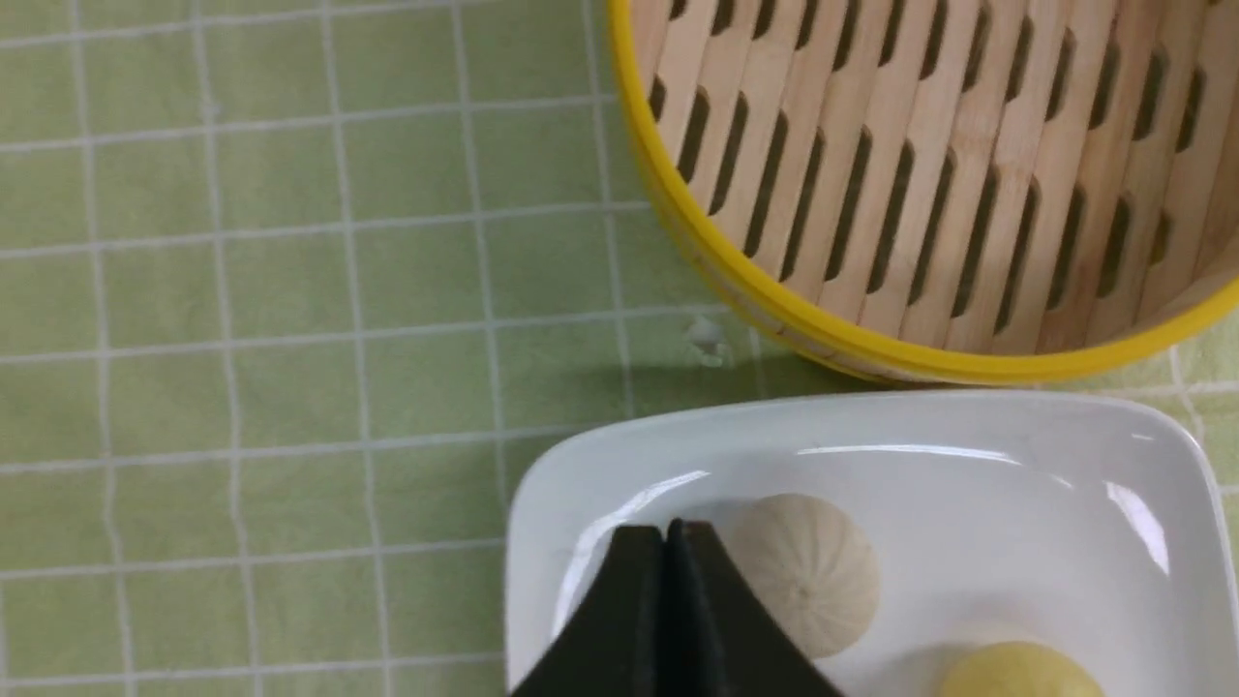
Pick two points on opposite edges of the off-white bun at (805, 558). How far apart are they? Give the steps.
Actual span ≈ 5.0 cm
Edge pixels: (765, 499), (860, 637)
Apparent span = √((860 - 765)² + (637 - 499)²) = 168 px
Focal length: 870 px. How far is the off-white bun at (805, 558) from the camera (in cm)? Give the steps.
Depth = focal length × actual span / apparent span = 870 × 5.0 / 168 = 25.9 cm
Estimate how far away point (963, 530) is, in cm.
29.9
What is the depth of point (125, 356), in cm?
32.3
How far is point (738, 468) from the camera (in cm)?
30.0
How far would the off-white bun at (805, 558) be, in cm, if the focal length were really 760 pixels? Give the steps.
Depth = focal length × actual span / apparent span = 760 × 5.0 / 168 = 22.6 cm
